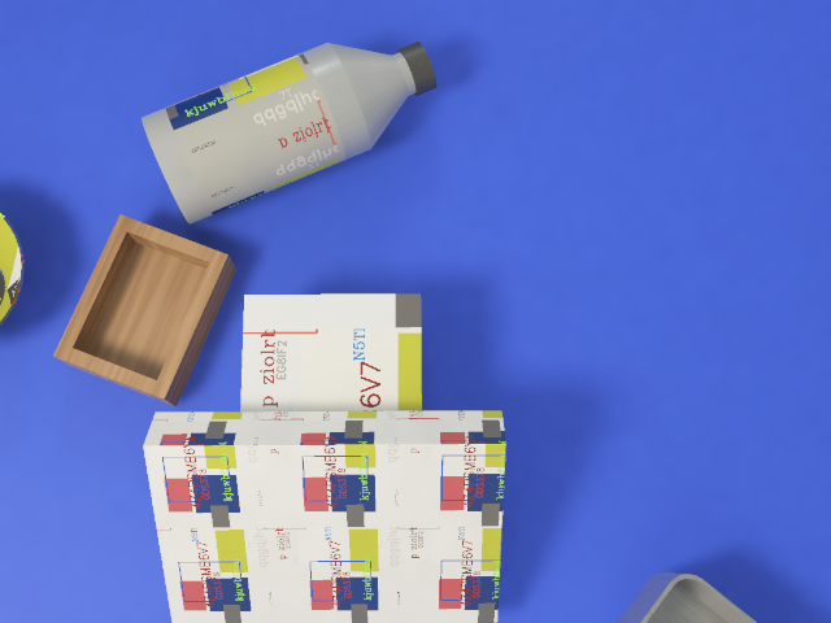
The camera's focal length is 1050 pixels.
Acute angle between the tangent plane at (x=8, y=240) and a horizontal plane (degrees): 58
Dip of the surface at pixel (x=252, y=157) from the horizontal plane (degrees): 44
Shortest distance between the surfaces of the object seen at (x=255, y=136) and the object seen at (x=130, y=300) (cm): 1.0
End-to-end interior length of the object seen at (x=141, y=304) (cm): 7.5
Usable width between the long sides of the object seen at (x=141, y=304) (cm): 5.3
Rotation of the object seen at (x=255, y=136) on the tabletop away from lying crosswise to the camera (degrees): 24
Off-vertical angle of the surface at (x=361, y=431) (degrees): 43
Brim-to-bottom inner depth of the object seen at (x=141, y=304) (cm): 2.2
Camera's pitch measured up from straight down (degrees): 13
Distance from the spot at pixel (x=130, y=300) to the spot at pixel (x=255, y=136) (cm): 12.8
